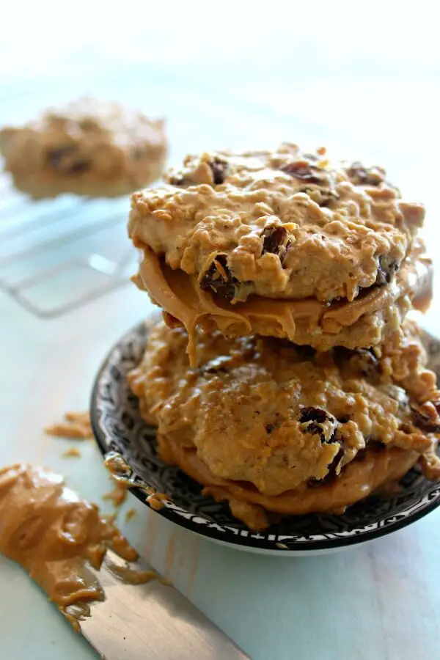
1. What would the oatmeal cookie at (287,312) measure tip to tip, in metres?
0.068m
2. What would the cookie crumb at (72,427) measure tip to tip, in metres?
0.015m
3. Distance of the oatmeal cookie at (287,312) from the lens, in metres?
0.224m
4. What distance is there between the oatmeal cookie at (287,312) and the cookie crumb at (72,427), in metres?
0.111m
